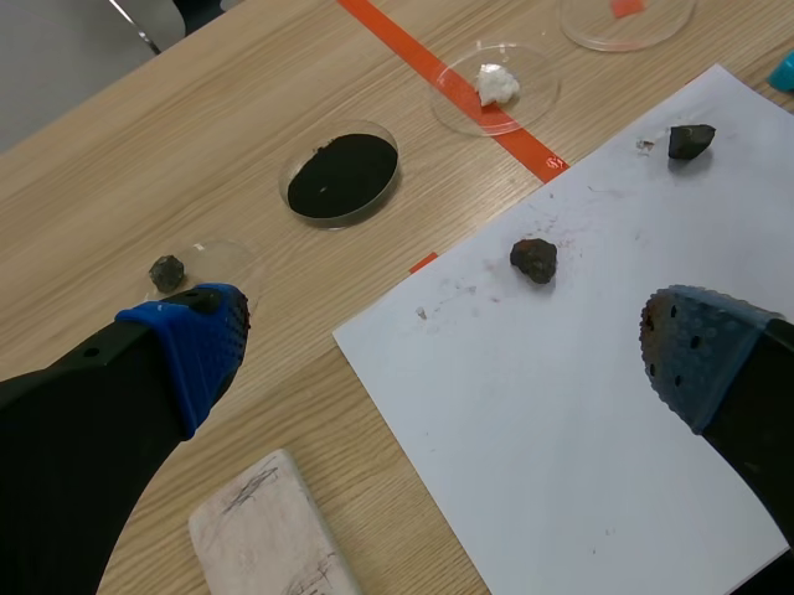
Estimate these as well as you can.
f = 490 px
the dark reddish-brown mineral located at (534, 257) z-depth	0.268 m
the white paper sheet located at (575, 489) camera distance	0.229 m
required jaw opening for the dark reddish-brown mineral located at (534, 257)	0.026 m
